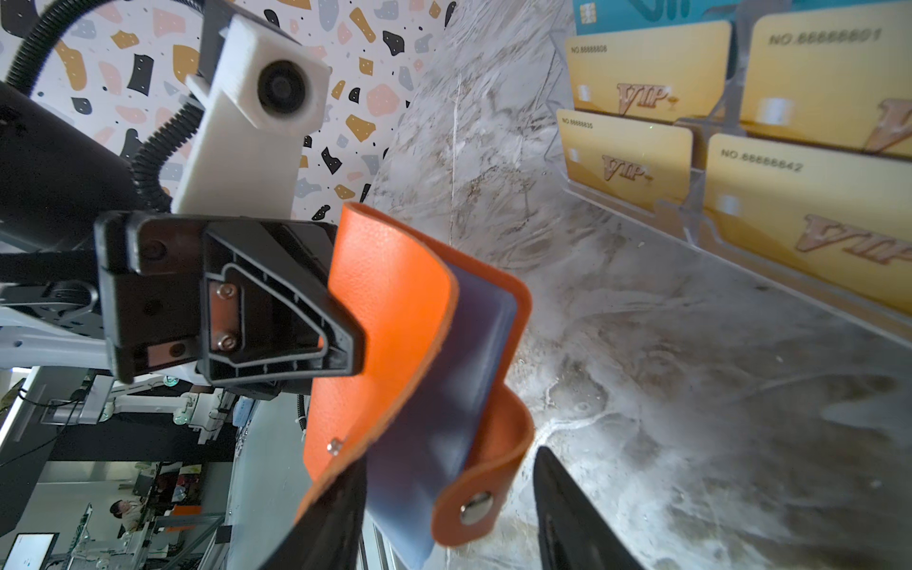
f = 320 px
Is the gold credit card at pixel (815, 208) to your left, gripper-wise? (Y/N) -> N
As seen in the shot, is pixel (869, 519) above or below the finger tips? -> below
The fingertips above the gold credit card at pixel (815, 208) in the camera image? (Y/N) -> N
